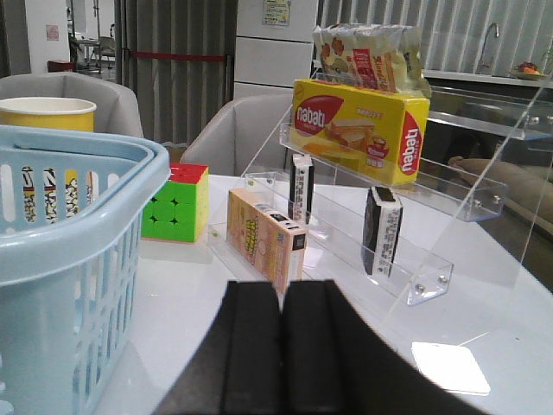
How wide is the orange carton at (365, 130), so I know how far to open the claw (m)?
about 0.091 metres
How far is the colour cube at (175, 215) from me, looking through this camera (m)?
about 0.591 metres
